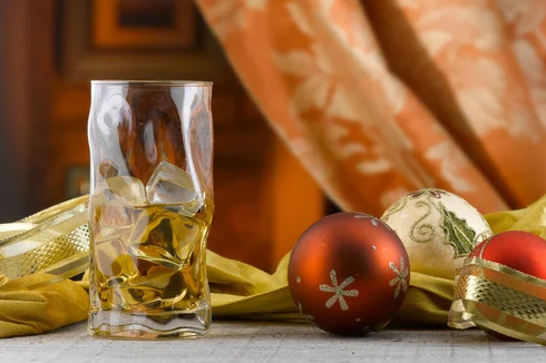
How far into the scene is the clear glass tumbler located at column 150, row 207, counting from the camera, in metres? 0.833
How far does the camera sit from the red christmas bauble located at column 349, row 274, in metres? 0.844
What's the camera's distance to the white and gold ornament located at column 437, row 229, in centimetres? 92.6
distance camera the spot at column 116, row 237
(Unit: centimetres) 83.9
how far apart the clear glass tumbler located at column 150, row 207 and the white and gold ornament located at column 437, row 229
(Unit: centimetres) 19.2
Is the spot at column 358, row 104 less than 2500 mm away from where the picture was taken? yep
